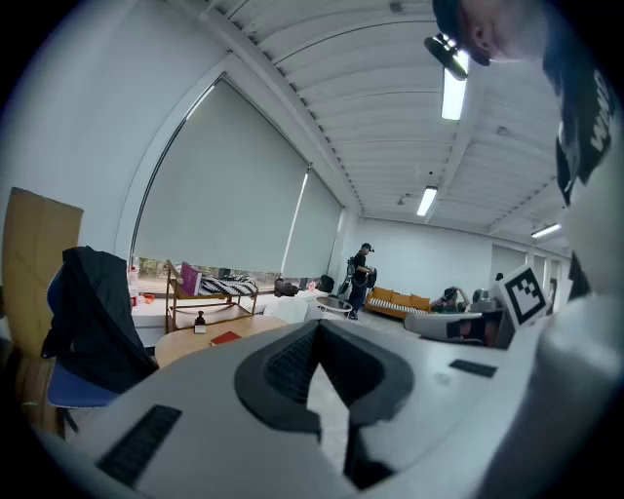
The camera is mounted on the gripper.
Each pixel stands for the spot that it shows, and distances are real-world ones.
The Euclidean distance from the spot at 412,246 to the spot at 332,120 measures 12.1 ft.
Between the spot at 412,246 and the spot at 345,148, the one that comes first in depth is the spot at 345,148.
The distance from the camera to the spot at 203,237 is 3.8 ft.
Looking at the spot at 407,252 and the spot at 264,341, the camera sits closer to the spot at 264,341.
